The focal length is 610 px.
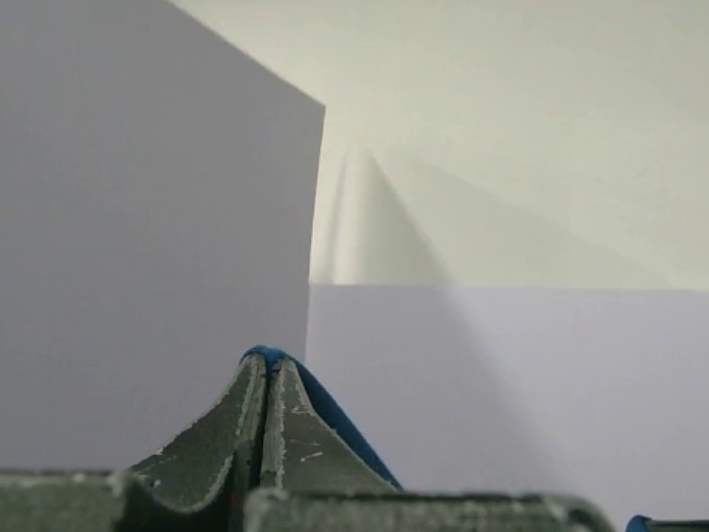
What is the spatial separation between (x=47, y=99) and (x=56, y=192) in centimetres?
8.9

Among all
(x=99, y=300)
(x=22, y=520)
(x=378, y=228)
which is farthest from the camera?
(x=378, y=228)

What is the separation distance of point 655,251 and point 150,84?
0.642m

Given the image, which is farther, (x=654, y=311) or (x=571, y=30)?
(x=571, y=30)

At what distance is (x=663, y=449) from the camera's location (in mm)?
736

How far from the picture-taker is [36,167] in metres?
0.560

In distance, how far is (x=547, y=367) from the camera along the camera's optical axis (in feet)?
2.636

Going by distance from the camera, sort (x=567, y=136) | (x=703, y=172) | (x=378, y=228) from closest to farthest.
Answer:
(x=703, y=172) → (x=567, y=136) → (x=378, y=228)

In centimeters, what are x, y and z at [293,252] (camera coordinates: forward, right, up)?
(89.6, -9.2, 1.9)

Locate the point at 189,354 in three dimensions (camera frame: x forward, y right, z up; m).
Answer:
(0.732, -0.205, -0.110)

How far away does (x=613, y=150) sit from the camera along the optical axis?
829 mm

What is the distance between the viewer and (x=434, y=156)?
3.042ft

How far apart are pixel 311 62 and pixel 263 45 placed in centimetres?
11.2

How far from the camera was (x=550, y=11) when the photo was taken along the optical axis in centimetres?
89.1

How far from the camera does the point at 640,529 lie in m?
0.561

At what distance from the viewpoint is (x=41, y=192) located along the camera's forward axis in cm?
56.5

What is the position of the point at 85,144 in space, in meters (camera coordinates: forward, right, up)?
(0.605, -0.276, 0.125)

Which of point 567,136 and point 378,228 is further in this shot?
point 378,228

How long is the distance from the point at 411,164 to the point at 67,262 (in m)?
0.534

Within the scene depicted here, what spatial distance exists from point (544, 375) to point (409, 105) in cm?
44.7

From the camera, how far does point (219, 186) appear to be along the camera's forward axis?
764mm

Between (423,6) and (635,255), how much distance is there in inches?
19.39

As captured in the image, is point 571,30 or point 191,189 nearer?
point 191,189
